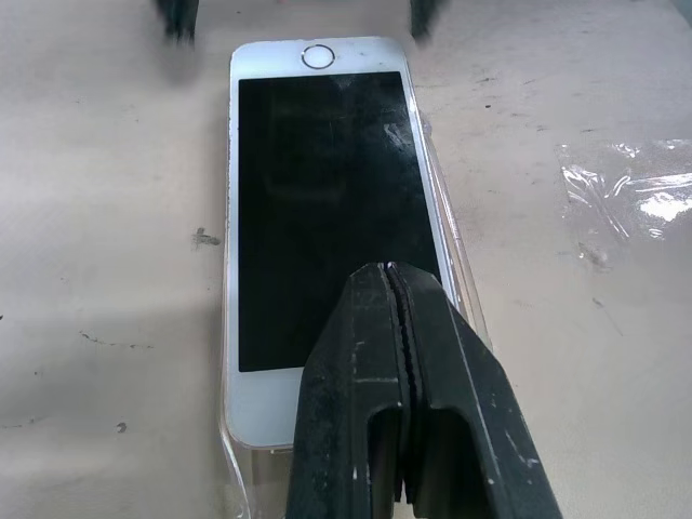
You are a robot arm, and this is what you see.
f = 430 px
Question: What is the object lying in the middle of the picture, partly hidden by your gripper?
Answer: A white smartphone

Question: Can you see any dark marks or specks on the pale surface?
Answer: Yes, there are several dark marks and specks on the surface.

Question: Which is farther out, the white smartphone near 319,226 or the spot at pixel 449,361? Return JSON.
Answer: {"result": "white smartphone near 319,226"}

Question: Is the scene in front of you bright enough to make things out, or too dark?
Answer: It is bright enough to make things out clearly.

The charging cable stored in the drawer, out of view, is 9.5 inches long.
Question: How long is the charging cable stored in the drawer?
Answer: The charging cable is 9.5 inches long.

Question: Which of these is closer to the viewer: the spot at pixel 242,199 or the spot at pixel 624,129? Return JSON.
Answer: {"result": "spot at pixel 242,199"}

